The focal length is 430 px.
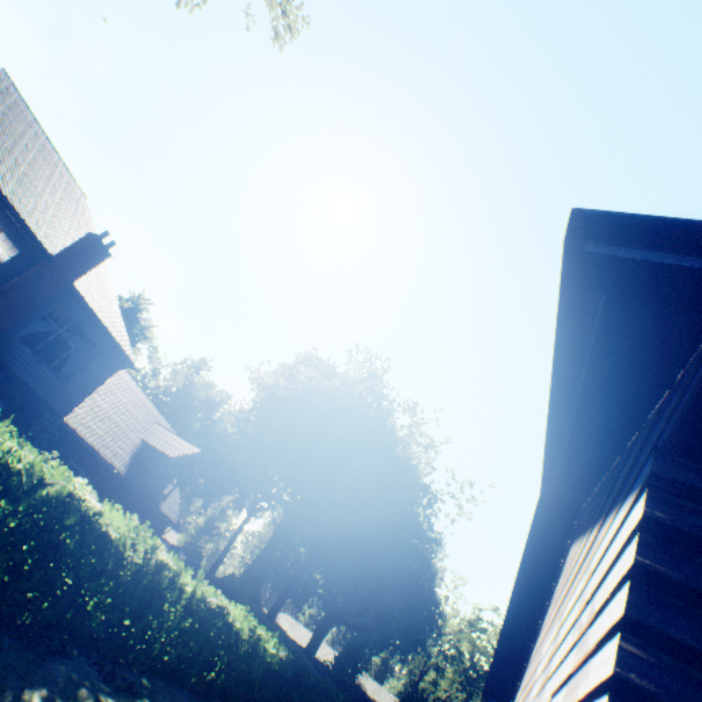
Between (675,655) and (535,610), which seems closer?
(675,655)

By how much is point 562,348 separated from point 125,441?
23.4 m

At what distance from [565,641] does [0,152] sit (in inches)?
760

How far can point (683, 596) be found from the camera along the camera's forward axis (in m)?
1.95

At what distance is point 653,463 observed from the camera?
2.35 m

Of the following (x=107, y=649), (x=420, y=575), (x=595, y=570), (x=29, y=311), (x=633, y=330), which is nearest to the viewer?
(x=633, y=330)

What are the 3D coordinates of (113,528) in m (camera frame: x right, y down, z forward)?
(-5.21, 3.86, 9.45)

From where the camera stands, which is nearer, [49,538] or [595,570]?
[595,570]

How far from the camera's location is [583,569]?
3978 millimetres

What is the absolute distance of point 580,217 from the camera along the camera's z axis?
5.70 ft

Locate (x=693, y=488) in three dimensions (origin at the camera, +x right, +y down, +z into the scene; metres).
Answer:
(1.68, 0.67, 2.24)

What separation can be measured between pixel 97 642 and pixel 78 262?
12.2 metres

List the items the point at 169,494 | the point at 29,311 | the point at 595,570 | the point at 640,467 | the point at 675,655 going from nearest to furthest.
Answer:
the point at 675,655 → the point at 640,467 → the point at 595,570 → the point at 29,311 → the point at 169,494

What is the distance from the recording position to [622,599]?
2043 millimetres

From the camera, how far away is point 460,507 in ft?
134

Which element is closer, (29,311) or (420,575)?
(29,311)

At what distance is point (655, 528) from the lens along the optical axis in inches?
84.5

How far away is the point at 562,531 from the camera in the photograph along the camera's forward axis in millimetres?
7546

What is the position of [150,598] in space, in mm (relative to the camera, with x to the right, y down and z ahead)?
(-4979, 6057, 10758)

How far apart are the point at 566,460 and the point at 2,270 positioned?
17.4 metres

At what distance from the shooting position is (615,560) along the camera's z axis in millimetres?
2508

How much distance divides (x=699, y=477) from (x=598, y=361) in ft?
2.37

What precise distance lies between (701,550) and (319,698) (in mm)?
23310
